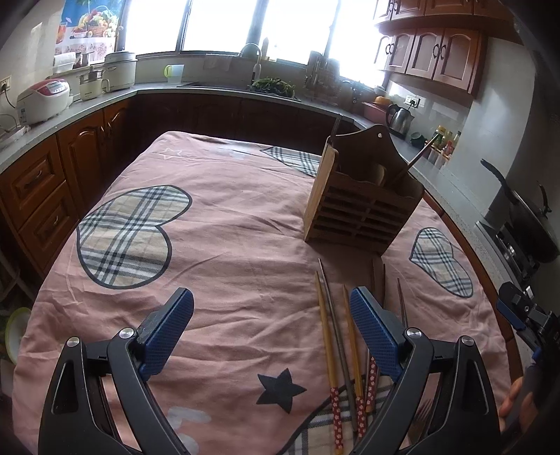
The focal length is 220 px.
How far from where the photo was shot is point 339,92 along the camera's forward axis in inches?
53.63

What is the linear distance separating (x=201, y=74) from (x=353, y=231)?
1791mm

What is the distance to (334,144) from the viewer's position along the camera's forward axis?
27.2 centimetres

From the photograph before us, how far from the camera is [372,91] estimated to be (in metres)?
1.45

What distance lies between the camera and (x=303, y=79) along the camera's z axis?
1416mm

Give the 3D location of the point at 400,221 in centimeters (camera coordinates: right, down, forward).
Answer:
(19.3, -1.2, 27.7)

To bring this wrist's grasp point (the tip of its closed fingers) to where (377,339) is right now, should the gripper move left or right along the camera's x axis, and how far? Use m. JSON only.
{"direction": "right", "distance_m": 0.047}

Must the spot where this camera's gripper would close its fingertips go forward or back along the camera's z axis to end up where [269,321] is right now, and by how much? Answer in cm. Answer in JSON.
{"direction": "forward", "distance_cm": 7.6}

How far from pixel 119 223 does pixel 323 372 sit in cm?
31.5

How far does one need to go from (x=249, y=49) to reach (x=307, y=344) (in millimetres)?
1859

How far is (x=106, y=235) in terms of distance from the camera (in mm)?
232

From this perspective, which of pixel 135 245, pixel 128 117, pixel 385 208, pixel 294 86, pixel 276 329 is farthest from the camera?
pixel 294 86

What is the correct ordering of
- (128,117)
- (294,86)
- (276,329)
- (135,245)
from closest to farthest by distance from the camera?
1. (276,329)
2. (135,245)
3. (128,117)
4. (294,86)

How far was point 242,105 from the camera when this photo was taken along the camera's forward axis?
112.1 centimetres

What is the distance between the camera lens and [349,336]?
8.15 inches

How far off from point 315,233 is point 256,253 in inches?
3.62

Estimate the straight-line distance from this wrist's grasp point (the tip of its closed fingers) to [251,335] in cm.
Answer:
9.1

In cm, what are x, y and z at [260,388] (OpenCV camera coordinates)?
(-0.7, 13.9, 15.2)

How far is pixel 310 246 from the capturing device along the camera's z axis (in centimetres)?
30.7

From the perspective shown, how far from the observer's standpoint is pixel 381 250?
31.6 centimetres

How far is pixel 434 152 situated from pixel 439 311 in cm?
104.7

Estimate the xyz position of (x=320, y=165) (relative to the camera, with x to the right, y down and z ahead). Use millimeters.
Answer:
(73, -92, 295)

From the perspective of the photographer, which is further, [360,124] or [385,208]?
[360,124]

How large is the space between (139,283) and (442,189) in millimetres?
864

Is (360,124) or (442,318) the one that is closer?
(442,318)

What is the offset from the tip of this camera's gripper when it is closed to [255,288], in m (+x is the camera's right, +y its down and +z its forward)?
(-0.015, 0.030, 0.103)

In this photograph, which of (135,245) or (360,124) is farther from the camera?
(360,124)
